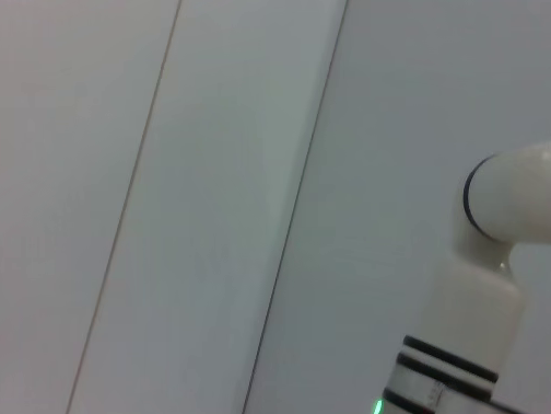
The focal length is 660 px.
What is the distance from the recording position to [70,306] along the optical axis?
0.556m

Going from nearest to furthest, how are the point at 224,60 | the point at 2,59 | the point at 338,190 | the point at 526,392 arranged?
the point at 2,59 < the point at 224,60 < the point at 526,392 < the point at 338,190

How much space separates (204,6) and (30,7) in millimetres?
226

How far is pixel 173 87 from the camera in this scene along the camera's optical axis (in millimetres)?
635

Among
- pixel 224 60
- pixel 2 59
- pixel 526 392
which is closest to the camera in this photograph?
pixel 2 59

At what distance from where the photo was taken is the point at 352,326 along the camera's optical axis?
897 millimetres

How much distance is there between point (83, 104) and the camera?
0.528m

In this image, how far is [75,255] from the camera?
55.0cm

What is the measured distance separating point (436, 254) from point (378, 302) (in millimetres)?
99

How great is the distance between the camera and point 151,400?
0.700 metres

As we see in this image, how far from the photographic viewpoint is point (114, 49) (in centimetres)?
55.1

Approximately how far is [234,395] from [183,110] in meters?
0.421

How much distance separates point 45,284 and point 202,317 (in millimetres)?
270

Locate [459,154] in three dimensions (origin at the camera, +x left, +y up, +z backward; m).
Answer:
(-0.244, 0.069, -0.894)

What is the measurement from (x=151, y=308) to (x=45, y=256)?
171 mm

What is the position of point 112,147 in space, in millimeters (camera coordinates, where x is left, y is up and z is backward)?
(140, 51, -568)

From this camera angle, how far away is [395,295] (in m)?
0.888

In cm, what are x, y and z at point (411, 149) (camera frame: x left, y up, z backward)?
(-18.5, 7.8, -91.5)

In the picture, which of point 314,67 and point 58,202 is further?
point 314,67

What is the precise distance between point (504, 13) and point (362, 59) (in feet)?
0.635

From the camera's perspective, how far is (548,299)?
2.734ft

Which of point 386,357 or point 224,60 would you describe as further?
point 386,357

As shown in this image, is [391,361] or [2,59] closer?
[2,59]
